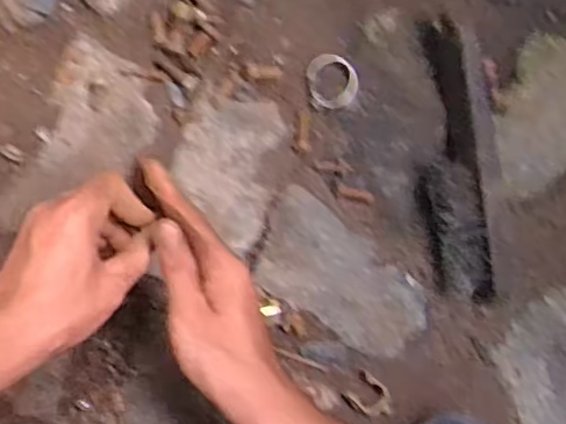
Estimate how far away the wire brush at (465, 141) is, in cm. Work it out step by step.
Edges: (458, 22), (456, 296)
Physical size parallel to the image plane ~ 22.0 cm
Size in the image = sqrt((458 - 456)**2 + (296 - 22)**2) = 274 px
Focal length ~ 700 px
Distance = focal length * physical size / size in the image = 700 * 22.0 / 274 = 56.2 cm
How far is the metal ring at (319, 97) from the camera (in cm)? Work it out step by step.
Edges: (332, 54), (332, 111)
Physical size parallel to the image plane ~ 4.7 cm
Size in the image = 111 - 54 = 57 px
Distance = focal length * physical size / size in the image = 700 * 4.7 / 57 = 57.7 cm
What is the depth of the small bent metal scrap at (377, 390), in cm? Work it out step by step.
Edges: (340, 392), (391, 412)
Physical size parallel to the image plane ~ 4.5 cm
Size in the image = sqrt((391 - 340)**2 + (412 - 392)**2) = 55 px
Distance = focal length * physical size / size in the image = 700 * 4.5 / 55 = 57.3 cm
